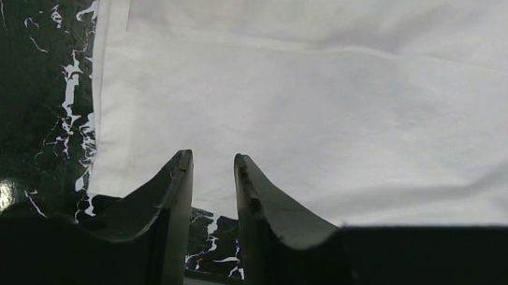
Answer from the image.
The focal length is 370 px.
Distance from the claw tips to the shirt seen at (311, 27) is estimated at 4.4 in.
